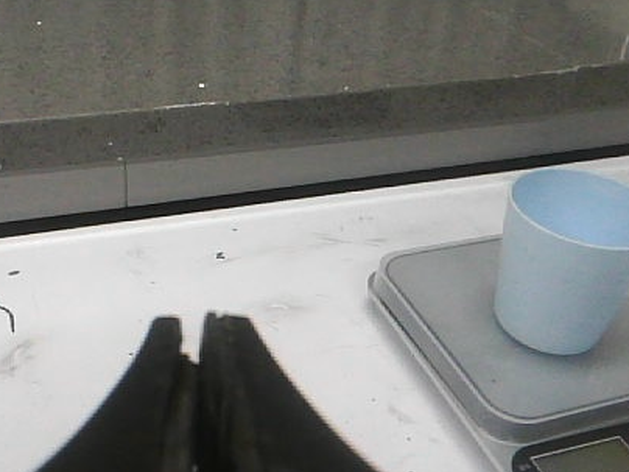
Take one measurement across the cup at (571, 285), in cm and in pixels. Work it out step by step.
Real size ~ 10.0 cm
Edge pixels: (558, 354), (594, 174)
Size in the image = sqrt((594 - 558)**2 + (354 - 174)**2) = 184 px
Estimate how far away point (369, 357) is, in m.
0.47
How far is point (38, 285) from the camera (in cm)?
52.1
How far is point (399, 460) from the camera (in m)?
0.40
